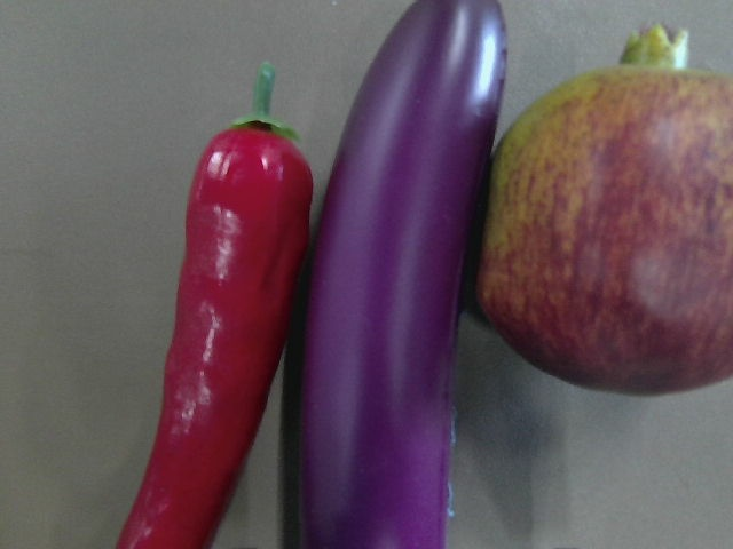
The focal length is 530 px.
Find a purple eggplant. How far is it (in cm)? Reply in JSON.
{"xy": [414, 153], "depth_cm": 13.1}
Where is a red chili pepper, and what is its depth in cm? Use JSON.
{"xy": [247, 212], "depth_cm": 14.0}
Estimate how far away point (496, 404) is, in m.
0.166
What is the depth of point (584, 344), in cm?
11.1
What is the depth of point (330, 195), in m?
0.144
